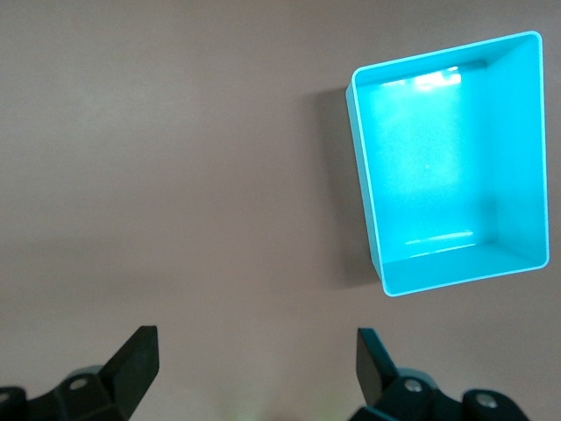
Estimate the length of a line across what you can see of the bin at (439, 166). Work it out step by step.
Real size ~ 31.7 cm
Edges: (441, 51), (477, 278)
Size in the image = sqrt((477 - 441)**2 + (278 - 51)**2) = 230 px
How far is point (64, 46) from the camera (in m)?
0.516
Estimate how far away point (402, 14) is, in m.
0.508
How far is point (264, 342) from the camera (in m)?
0.622
